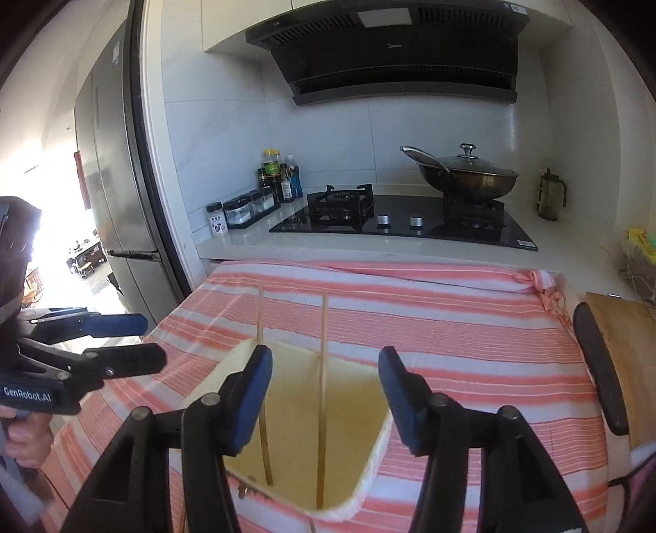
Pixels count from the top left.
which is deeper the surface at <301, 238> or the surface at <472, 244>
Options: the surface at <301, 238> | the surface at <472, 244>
the surface at <301, 238>
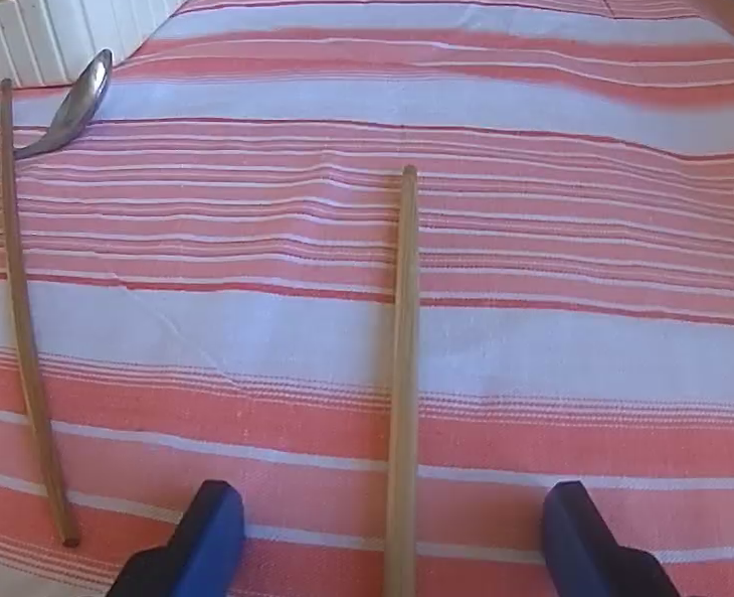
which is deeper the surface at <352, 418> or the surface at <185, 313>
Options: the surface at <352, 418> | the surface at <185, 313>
the surface at <185, 313>
